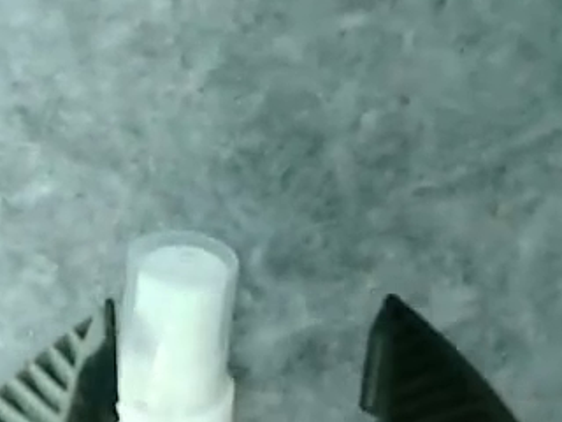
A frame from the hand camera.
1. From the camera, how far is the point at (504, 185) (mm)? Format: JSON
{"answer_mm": 137}
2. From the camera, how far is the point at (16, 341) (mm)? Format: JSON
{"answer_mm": 142}
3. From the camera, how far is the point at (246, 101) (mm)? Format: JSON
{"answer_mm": 128}
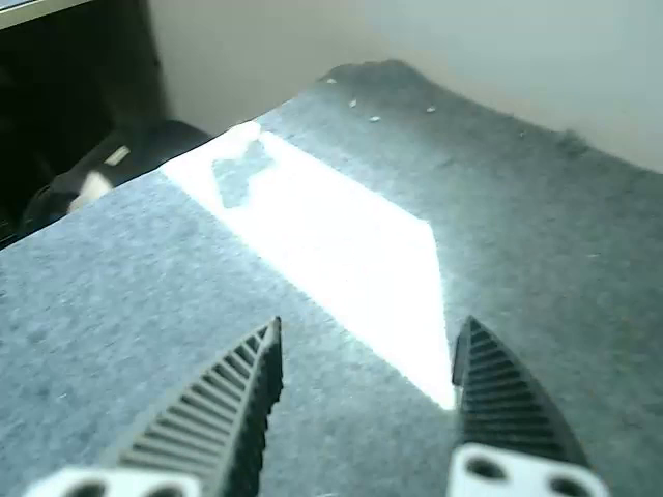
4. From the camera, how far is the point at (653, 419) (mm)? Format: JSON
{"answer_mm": 297}
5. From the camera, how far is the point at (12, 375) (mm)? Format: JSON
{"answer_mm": 317}
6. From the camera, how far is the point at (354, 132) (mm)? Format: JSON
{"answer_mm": 515}
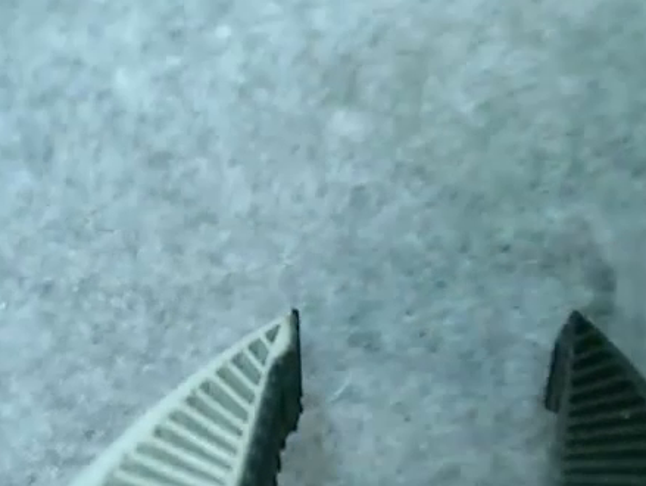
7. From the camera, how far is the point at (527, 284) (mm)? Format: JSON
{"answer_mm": 131}
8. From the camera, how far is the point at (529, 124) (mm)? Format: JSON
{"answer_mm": 124}
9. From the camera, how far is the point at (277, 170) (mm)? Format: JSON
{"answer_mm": 131}
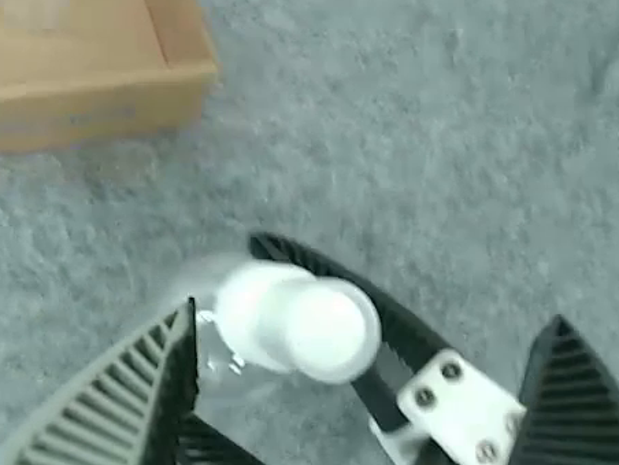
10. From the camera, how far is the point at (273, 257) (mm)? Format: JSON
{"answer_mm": 184}
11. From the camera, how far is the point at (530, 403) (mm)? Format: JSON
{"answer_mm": 108}
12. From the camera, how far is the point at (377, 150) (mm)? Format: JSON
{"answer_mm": 366}
